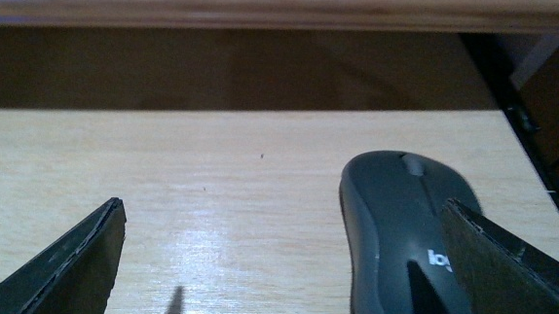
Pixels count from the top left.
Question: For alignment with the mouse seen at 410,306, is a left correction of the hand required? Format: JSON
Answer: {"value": false}

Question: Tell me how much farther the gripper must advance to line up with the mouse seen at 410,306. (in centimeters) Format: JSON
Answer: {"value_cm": 0.9}

